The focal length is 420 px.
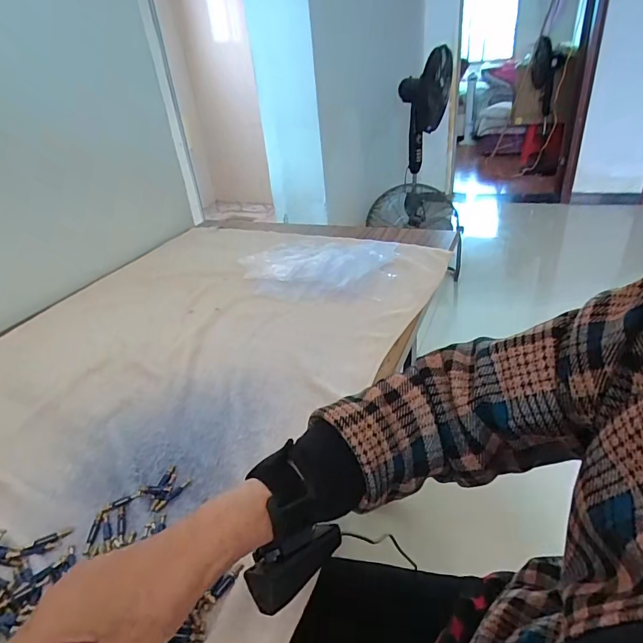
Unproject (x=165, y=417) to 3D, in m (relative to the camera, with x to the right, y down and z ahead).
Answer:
(-0.189, 0.117, 0.511)

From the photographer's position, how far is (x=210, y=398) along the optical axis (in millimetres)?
530

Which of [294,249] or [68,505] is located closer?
[68,505]

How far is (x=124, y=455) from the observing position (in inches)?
18.24

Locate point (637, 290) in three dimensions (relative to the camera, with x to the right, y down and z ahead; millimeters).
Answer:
(188, -19, 251)

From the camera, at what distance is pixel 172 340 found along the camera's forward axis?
665 millimetres

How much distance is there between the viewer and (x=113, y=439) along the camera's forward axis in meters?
0.490

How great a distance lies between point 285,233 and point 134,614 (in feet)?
2.804

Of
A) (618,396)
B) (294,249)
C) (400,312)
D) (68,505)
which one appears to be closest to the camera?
(618,396)

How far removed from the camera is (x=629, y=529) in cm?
19.9

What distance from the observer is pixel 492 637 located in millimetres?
355

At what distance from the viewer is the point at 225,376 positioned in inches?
22.16

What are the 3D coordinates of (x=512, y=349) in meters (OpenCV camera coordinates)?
(0.132, 0.020, 0.292)

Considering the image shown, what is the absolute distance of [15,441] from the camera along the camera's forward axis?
49.4cm

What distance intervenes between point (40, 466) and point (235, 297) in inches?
15.47

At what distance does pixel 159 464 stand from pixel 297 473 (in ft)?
0.764

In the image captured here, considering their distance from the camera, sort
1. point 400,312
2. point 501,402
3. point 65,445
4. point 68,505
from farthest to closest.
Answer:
point 400,312 > point 65,445 > point 68,505 > point 501,402

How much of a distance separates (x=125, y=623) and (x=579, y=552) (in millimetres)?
264

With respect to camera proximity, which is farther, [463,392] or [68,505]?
[68,505]

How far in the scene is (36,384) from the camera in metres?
0.583

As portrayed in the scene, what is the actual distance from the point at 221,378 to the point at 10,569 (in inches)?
10.84

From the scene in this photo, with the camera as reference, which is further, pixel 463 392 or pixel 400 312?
pixel 400 312

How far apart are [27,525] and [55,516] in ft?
0.079
